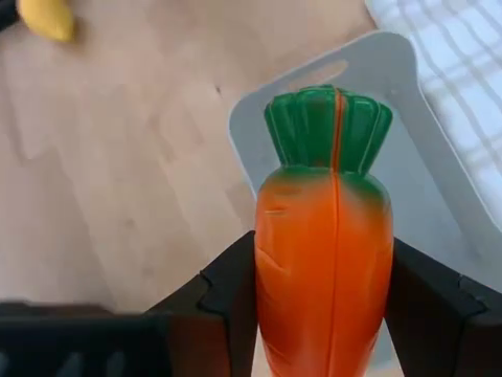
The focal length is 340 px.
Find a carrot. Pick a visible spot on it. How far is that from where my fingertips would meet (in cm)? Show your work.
Where the fingertips would meet: pixel (324, 251), depth ≈ 11.0 cm
Carrot: pixel (324, 219), depth ≈ 7.9 cm
Forward = object depth - fingertip depth = 7.9 - 11.0 = -3.1 cm
Right of the fingertips ≈ -0.3 cm
Down from the fingertips ≈ -1.3 cm
Straight-line distance = √(forward² + right² + down²) = √((-3.1)² + (-0.3)² + (-1.3)²) = 3.4 cm
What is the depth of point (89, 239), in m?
0.325
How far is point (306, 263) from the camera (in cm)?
7.8
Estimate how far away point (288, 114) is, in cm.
8.7
